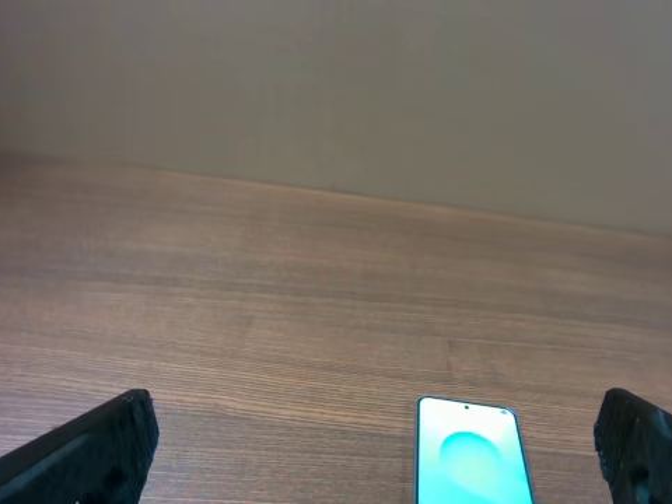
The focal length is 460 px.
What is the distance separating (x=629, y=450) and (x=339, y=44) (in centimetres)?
53.8

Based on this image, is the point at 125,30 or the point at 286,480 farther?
the point at 125,30

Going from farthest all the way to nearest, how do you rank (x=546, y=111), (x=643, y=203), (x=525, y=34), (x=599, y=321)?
(x=643, y=203) → (x=546, y=111) → (x=525, y=34) → (x=599, y=321)

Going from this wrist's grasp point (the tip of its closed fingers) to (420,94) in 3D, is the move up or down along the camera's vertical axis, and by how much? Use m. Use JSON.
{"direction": "up", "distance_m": 0.229}

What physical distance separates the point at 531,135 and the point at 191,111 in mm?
436

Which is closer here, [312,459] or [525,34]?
[312,459]

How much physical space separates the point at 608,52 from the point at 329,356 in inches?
18.84

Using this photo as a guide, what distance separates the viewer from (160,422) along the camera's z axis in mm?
293

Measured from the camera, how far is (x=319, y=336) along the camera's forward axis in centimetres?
37.2

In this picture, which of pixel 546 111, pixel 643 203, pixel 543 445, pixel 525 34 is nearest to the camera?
pixel 543 445

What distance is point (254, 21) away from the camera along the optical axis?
21.03 inches

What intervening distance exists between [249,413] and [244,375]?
1.37 inches

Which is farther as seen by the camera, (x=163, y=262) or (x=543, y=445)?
(x=163, y=262)

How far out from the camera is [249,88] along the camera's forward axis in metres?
0.574

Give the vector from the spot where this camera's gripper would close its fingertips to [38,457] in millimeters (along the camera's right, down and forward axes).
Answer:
(-50, -5, -27)

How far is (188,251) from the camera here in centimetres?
46.9

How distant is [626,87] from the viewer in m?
0.521

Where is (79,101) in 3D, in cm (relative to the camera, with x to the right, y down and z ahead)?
(-32.3, -19.0, 60.4)

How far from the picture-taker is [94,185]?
1.907 ft

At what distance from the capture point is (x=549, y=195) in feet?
1.975

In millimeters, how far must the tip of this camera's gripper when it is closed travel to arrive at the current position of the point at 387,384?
248

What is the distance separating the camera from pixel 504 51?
1.697ft

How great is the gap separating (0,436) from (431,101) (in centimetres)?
51.1

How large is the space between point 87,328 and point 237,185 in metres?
0.299

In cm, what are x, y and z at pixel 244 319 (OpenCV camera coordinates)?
(-7.4, 5.6, 38.3)

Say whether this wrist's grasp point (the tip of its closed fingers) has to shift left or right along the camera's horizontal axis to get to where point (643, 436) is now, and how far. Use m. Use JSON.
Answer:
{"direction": "right", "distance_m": 0.047}

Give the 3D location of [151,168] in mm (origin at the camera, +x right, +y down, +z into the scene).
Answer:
(-247, -113, 640)
